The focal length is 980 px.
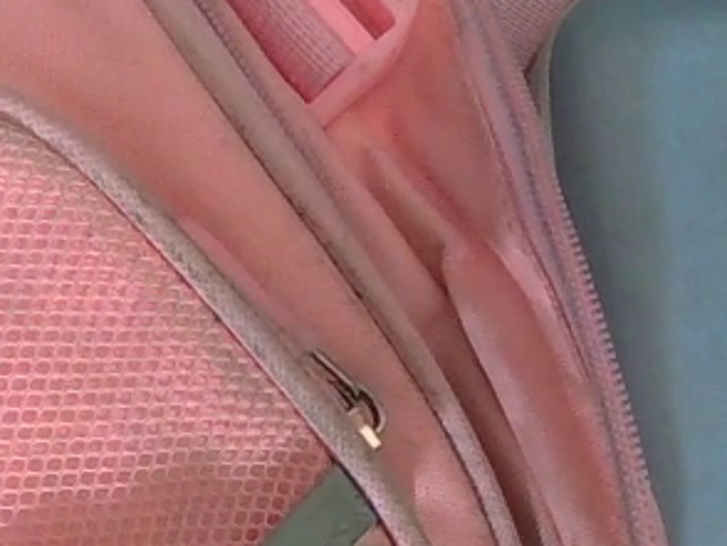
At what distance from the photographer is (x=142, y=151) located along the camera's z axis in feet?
0.52

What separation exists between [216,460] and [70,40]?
0.235ft

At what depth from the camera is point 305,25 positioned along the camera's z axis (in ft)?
0.58

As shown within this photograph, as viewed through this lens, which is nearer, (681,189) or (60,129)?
(60,129)

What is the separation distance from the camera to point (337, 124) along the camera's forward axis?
0.589 ft

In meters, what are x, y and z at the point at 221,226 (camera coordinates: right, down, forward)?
(-0.023, -0.008, 0.161)

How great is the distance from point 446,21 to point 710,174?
0.236ft

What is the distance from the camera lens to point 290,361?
0.14 meters

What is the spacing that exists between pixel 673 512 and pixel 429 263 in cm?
7.4

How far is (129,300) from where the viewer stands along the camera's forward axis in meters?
0.14

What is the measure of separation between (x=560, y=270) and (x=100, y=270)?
7.7cm

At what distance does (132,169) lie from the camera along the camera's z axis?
0.16 meters

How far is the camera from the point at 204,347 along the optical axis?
140 mm

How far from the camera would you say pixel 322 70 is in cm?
17.7

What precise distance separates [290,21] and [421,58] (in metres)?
0.03

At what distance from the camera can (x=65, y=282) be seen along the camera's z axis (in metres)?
0.14

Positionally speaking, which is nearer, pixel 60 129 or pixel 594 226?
pixel 60 129

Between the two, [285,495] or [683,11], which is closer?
[285,495]

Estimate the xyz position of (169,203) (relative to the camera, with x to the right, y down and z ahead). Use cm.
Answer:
(-3.1, -1.1, 15.8)

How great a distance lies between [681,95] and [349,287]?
0.312 feet

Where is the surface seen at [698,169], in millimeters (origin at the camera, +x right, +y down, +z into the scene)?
(74, -23, 209)
